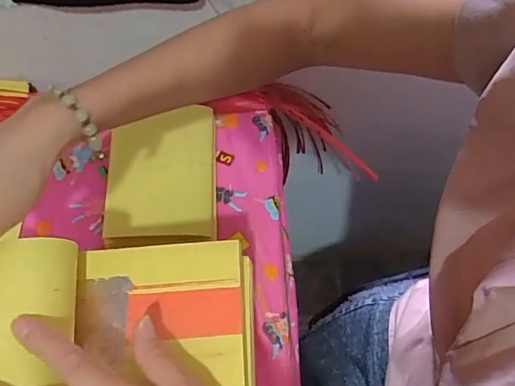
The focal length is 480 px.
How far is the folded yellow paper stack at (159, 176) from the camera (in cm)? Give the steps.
Opposite edges: (161, 113), (160, 244)
Actual span: about 14.6 cm
Span in the image = sqrt((161 - 160)^2 + (244 - 113)^2) = 131 px
Depth = focal length * actual span / span in the image = 480 * 14.6 / 131 = 53.5 cm
